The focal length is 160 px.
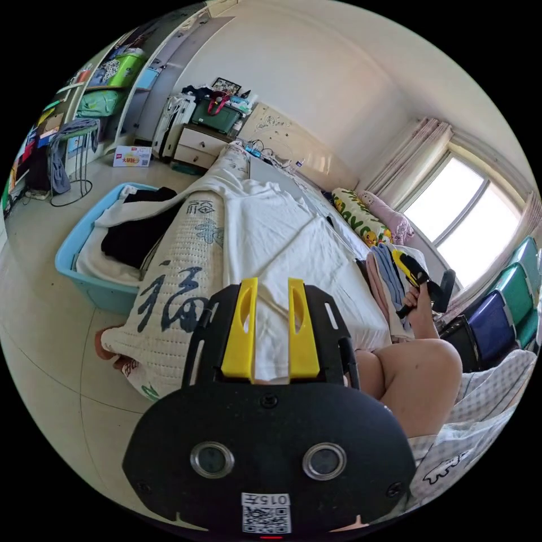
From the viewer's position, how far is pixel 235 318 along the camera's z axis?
0.086m

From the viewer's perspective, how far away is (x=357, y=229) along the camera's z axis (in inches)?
55.71

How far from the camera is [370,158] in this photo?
1.873m

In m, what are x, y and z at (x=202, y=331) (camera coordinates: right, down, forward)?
(-0.037, 0.029, 0.077)

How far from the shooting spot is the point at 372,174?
1888mm

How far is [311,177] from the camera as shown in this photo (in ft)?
6.729

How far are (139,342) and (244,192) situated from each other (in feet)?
1.632

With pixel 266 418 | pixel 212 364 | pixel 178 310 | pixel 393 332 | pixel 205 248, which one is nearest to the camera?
pixel 266 418

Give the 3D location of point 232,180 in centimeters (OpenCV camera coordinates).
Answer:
(-14.8, -35.6, 51.4)

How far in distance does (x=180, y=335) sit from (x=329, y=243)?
1.767 ft

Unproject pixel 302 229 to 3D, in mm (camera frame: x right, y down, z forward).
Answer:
(96, -147, 477)

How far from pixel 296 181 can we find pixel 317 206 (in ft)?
1.856

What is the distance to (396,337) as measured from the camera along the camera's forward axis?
0.431m

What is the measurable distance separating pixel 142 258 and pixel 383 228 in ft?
5.813

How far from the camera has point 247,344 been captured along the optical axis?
0.072 metres

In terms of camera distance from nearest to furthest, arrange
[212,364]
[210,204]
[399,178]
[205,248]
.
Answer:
[212,364] → [205,248] → [210,204] → [399,178]

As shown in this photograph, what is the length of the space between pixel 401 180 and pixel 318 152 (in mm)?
1242

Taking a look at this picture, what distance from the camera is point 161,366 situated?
0.429 feet

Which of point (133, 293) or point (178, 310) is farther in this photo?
point (133, 293)

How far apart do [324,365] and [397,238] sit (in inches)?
73.88

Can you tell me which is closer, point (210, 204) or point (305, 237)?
point (210, 204)

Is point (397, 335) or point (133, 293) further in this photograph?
point (397, 335)

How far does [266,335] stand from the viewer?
18.9 cm
